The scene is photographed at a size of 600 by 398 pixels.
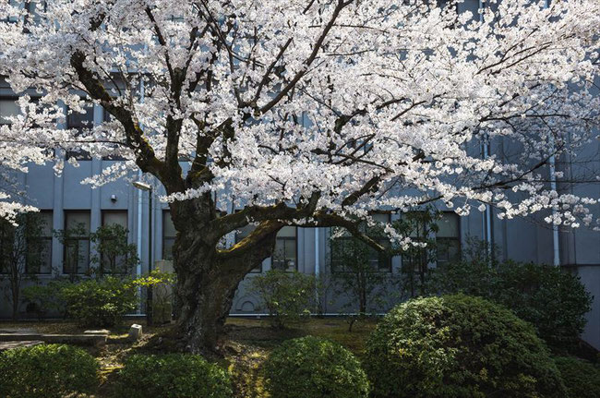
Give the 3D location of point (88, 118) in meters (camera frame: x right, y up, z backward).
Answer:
(-6.79, 2.57, -19.59)

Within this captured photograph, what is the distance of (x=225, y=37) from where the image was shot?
986 cm

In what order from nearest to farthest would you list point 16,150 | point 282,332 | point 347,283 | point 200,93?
point 200,93 < point 16,150 < point 282,332 < point 347,283

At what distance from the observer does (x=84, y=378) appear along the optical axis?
8141 mm

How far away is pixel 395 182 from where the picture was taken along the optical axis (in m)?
11.7

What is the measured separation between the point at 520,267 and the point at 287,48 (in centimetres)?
727

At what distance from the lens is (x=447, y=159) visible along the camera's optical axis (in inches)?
341

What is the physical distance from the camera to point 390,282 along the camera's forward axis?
1811 cm

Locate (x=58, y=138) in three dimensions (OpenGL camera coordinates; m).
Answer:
(-3.94, 0.98, -9.98)

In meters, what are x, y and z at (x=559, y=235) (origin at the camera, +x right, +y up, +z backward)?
(6.50, -0.92, -15.30)

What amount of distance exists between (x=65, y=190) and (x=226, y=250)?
35.3 ft

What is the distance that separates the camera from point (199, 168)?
10047 millimetres

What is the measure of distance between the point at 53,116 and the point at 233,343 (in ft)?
17.5

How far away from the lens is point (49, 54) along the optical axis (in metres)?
7.84

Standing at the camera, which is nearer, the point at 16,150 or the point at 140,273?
the point at 16,150

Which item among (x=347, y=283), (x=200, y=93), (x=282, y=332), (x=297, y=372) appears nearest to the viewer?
(x=297, y=372)

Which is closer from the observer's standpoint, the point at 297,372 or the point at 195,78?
the point at 297,372

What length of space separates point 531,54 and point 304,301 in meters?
7.26

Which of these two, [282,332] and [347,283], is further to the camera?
[347,283]

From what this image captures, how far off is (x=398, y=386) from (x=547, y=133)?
844cm

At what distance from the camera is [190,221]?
9.77m

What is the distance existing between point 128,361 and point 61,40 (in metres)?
4.17

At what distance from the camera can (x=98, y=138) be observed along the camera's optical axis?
34.3 feet
